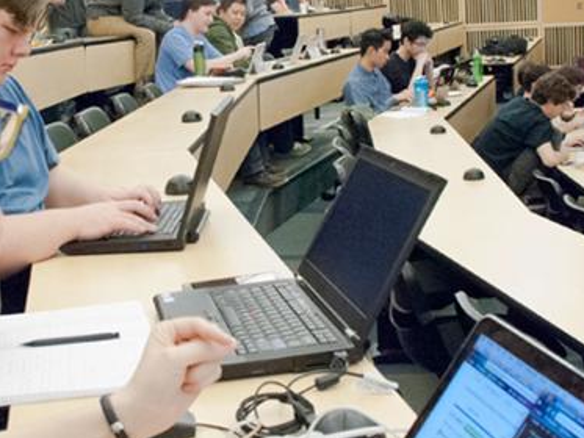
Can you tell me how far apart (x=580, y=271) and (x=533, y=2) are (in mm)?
11033

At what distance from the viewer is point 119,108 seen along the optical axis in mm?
5092

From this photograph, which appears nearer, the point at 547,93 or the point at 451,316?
the point at 451,316

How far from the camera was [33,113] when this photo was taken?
2.27 m

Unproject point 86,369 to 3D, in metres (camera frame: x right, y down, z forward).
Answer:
(-0.28, 0.21, 1.37)

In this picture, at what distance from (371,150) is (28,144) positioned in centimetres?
99

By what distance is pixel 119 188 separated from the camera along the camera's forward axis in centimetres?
238

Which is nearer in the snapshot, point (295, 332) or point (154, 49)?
point (295, 332)

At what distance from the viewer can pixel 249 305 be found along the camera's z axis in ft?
5.15

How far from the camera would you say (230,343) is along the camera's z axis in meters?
1.07

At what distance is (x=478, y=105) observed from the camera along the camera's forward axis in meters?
7.74

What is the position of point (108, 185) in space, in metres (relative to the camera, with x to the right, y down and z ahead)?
(-0.49, -0.09, 2.64)

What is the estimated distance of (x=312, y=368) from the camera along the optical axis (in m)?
1.37

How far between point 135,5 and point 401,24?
2261 mm

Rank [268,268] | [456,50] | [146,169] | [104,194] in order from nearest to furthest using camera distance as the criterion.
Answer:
[268,268] → [104,194] → [146,169] → [456,50]

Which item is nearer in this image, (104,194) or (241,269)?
(241,269)

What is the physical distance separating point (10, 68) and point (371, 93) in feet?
16.6

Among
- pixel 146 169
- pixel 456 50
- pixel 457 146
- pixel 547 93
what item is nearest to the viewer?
pixel 146 169

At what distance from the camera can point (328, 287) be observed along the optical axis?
1510 millimetres

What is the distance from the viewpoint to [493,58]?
10975mm

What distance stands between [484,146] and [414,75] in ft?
5.78

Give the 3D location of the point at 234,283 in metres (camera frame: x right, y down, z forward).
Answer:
(-0.10, 0.11, 1.70)

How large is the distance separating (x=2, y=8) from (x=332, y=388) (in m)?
0.94
